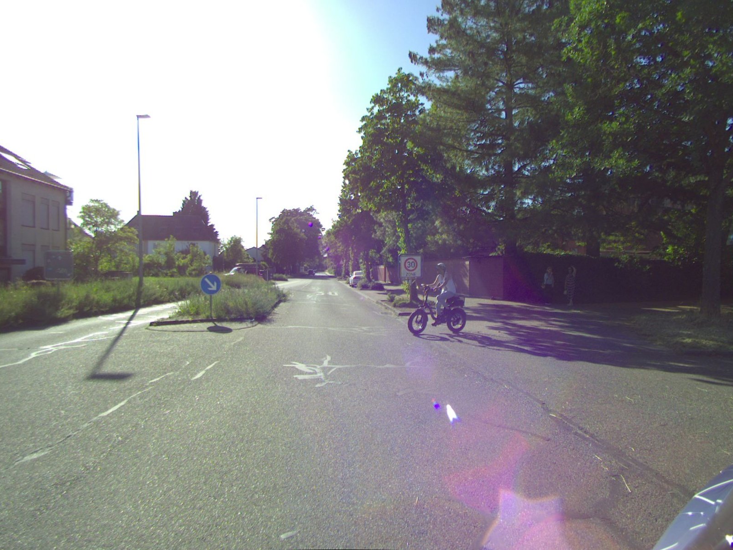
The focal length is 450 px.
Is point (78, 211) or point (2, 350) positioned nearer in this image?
point (2, 350)

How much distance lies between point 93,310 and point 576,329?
1516 centimetres

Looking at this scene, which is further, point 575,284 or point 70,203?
point 70,203

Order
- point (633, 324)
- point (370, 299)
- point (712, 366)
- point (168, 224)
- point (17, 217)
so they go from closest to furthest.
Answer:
point (712, 366)
point (633, 324)
point (370, 299)
point (17, 217)
point (168, 224)

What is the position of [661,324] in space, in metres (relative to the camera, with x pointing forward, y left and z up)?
(11.99, -7.50, -1.20)

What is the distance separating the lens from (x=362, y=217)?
35193 millimetres

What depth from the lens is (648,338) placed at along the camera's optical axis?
10547mm

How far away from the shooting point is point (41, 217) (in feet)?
87.1

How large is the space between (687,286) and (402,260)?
59.6ft

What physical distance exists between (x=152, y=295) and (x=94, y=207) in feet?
40.4

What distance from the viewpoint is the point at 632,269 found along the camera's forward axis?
23.6m

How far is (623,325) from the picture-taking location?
41.9ft

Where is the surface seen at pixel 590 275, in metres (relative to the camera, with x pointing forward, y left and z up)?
(22.71, -10.86, 0.00)

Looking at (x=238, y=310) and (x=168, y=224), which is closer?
(x=238, y=310)

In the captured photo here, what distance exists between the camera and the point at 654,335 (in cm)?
1076

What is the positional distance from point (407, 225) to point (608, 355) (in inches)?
435

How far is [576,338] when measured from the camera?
418 inches

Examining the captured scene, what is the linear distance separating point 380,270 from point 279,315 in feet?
138

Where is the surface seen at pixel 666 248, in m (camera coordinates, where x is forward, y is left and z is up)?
(27.80, -17.71, 1.51)

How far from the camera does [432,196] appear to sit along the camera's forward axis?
1685 cm

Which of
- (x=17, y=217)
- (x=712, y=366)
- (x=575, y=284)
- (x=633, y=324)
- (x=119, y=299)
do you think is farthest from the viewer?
(x=17, y=217)

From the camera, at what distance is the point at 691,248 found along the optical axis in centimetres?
2673

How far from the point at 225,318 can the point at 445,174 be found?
9.25 m
